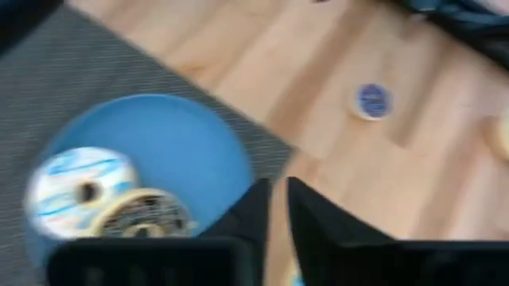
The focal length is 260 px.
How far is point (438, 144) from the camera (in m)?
0.337
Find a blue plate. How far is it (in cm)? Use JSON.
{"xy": [183, 147], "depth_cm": 28.0}
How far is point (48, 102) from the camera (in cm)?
27.8
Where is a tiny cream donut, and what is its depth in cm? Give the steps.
Location: (147, 214)
Edge pixels: (100, 212), (188, 212)
Size in the image = 188 - 100 = 88 px
Actual size ~ 7.0 cm
Distance = focal length * actual size / size in the image = 260 * 7.0 / 88 = 20.7 cm
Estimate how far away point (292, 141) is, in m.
0.308
